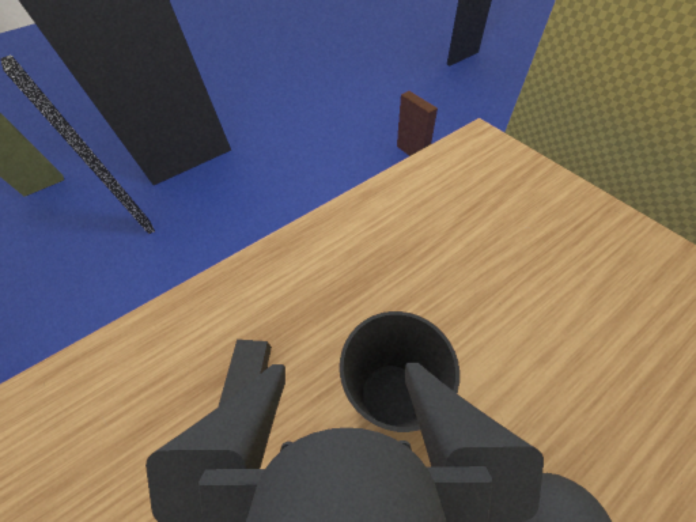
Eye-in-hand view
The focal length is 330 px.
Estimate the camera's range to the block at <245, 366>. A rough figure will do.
32 centimetres
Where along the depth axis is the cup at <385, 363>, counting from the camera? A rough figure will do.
32 centimetres
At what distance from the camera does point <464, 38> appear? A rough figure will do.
213 centimetres
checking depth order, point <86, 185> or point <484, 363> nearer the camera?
Point <484, 363>
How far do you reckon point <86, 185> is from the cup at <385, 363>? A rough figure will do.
208 centimetres
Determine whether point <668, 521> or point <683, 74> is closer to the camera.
Point <668, 521>
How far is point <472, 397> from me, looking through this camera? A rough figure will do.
31 centimetres
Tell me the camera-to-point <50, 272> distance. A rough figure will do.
146 centimetres
